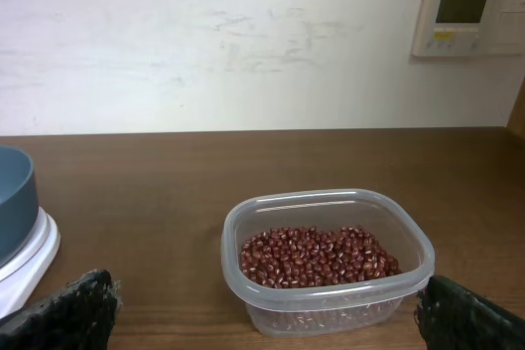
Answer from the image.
[request] Can the hand, opened 34 cm, get around the bowl at pixel 306,311?
[reply] Yep
